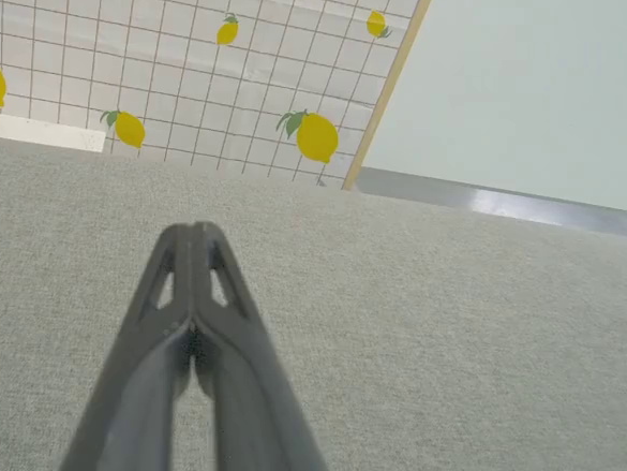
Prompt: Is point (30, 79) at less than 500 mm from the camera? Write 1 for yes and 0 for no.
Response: 0

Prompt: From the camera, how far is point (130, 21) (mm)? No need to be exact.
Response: 753

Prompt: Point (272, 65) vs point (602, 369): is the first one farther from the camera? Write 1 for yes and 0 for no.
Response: 1

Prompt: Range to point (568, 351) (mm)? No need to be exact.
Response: 363

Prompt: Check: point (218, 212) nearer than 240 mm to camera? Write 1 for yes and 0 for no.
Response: 0

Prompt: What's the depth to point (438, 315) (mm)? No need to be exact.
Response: 342

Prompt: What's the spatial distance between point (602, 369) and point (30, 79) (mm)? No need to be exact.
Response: 802

